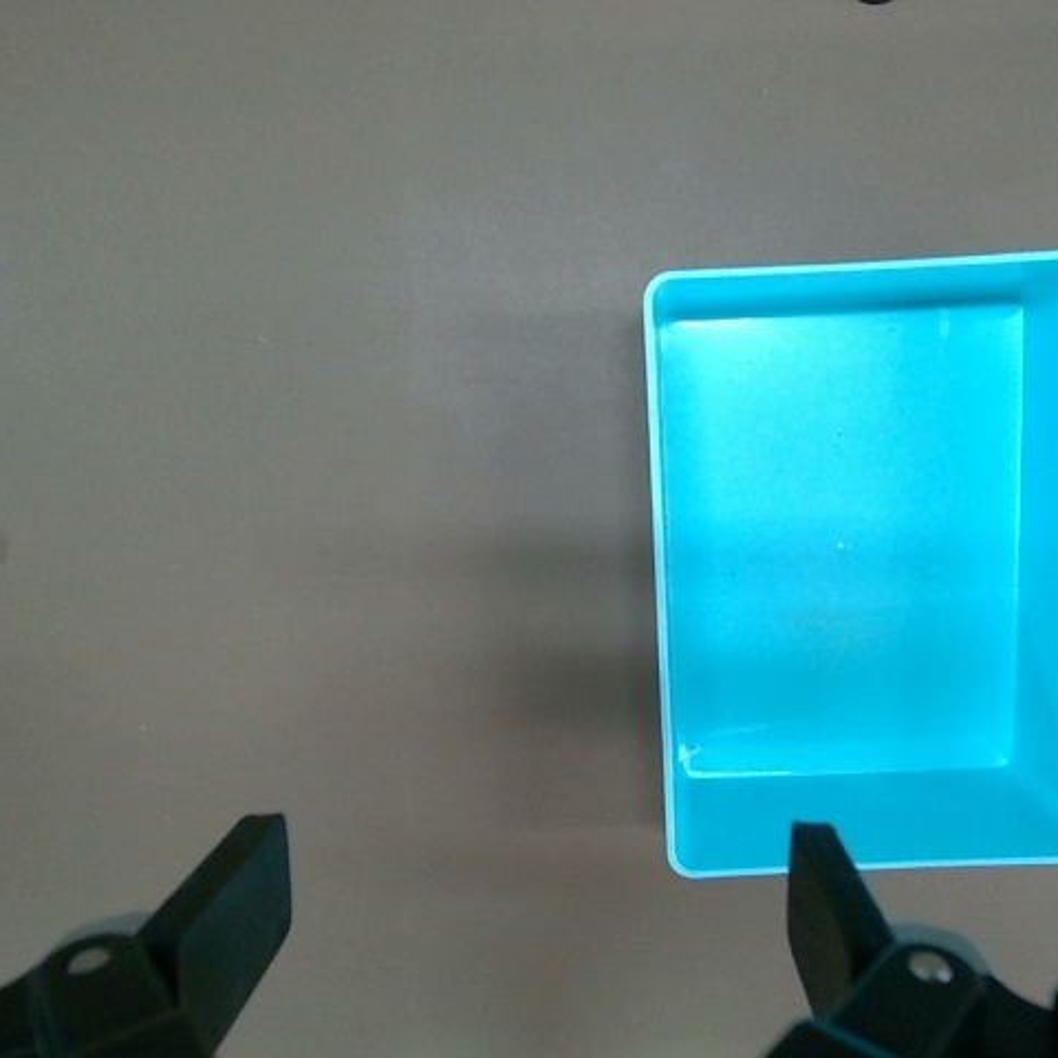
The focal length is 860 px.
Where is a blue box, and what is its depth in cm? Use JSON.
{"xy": [893, 439], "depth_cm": 52.1}
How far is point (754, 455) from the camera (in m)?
0.53
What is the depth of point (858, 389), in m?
0.52
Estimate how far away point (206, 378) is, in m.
0.53
